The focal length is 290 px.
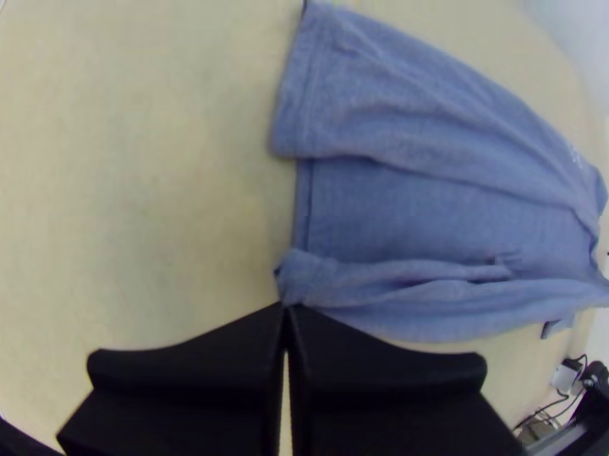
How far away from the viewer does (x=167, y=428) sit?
32 mm

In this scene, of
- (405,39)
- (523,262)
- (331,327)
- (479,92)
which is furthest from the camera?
(523,262)

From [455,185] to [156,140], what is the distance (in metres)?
0.219

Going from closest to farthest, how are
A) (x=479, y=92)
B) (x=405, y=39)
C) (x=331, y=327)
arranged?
(x=331, y=327) → (x=405, y=39) → (x=479, y=92)

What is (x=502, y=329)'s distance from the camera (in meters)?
0.253

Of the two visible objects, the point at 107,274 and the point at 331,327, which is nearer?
the point at 331,327

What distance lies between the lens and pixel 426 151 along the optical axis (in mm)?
194

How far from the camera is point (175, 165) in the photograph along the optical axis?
0.497 feet

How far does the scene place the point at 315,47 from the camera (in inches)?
6.38

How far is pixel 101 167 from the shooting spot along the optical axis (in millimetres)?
136

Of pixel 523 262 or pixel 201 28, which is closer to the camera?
pixel 201 28

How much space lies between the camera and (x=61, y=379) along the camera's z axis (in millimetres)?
131

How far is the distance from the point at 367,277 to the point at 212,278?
9.7cm

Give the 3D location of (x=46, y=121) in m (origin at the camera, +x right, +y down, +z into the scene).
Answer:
(-0.161, -0.069, 0.120)

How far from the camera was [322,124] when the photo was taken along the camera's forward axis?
166mm

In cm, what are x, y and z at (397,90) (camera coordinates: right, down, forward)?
(6.5, -9.4, 17.8)

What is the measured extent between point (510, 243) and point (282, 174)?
23.9cm

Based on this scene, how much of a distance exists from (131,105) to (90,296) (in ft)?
0.389

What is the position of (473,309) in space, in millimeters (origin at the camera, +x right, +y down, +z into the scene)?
(154, 72, 225)

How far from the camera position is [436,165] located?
20.1 cm

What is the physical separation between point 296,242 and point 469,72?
0.222m

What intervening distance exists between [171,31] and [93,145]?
88 mm

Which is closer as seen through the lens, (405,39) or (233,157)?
(233,157)
